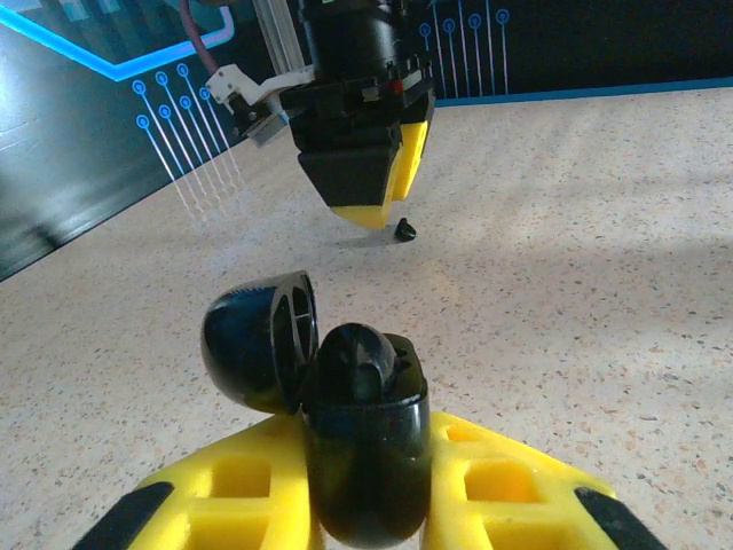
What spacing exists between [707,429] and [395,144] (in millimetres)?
199

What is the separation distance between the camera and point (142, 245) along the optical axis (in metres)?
0.467

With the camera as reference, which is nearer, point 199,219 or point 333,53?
point 333,53

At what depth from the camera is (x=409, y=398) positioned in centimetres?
6.4

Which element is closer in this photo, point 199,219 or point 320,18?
point 320,18

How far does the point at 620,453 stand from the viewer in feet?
0.579

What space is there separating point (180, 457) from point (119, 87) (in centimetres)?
51.4

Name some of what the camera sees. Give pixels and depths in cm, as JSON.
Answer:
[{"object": "lid", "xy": [258, 344], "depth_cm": 6.5}, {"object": "black charging case", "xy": [364, 441], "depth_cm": 6.1}]

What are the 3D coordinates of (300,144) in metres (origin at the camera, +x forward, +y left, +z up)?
(0.271, 0.040, 0.079)

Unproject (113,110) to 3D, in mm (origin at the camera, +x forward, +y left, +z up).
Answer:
(556, 318, 206)

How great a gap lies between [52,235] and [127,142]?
15.0cm

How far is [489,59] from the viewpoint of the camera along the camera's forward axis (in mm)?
598

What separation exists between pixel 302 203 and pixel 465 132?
0.206 meters

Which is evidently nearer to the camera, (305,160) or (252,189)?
(305,160)

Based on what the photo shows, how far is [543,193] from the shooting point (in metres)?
0.356

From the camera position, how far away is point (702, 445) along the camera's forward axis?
0.171 meters

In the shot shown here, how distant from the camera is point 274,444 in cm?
7.1

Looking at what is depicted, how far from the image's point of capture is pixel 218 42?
0.661 meters
